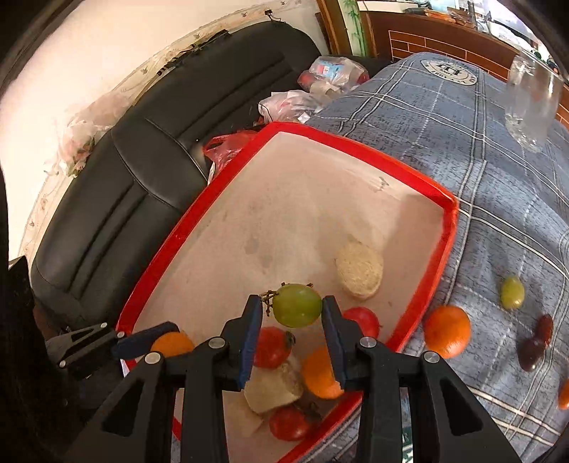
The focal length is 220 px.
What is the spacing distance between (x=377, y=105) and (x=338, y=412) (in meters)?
0.338

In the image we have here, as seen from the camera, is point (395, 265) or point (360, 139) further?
point (360, 139)

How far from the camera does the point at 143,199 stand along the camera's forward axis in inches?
26.08

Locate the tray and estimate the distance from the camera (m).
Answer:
[420, 185], 0.157 m

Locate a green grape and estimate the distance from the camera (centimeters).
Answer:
[297, 305], 11.1 centimeters

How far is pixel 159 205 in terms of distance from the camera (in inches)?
27.45

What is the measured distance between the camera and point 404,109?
0.226 m

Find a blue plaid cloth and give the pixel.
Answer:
[462, 150]

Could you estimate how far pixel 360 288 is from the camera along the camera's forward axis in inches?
5.27

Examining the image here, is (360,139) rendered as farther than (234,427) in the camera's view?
Yes

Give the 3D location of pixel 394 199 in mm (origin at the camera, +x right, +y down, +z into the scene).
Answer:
(93, -40, 177)

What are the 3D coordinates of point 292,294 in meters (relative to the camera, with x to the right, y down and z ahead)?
(0.001, 0.026, 0.113)

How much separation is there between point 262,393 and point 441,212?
0.197 m

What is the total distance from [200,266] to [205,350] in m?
0.139

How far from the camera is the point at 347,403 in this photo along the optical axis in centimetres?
11.0

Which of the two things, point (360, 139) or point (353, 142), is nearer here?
point (353, 142)

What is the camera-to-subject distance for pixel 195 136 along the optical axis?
68.9 cm

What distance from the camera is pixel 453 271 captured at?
0.458ft

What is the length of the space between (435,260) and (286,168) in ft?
0.532

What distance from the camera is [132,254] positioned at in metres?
0.699
